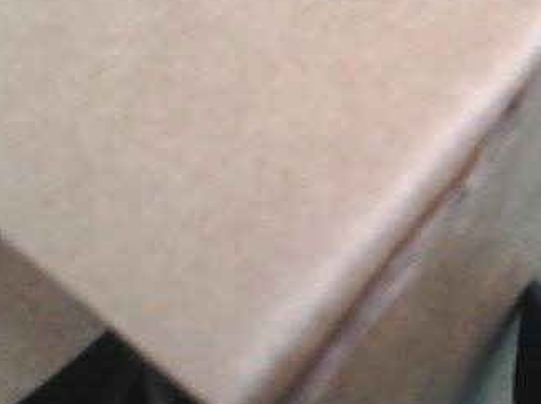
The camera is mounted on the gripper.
**Looking at this photo, what's the depth of the point at (523, 185)?**
8.8cm or so.

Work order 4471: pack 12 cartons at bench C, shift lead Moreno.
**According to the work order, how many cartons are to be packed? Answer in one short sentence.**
The work order calls for 12 cartons to be packed.

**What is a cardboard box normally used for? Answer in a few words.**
Storing or shipping things

**Pick the nearer of the point at (222, 142) and the point at (501, 320).**
I'd say the point at (222, 142).

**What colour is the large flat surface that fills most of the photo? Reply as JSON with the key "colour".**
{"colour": "tan"}

**Check whether the distance from the camera to the spot at (305, 12) exceeds 5cm. Return a boolean.**
True

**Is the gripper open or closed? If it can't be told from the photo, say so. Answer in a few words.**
Can't tell from this photo

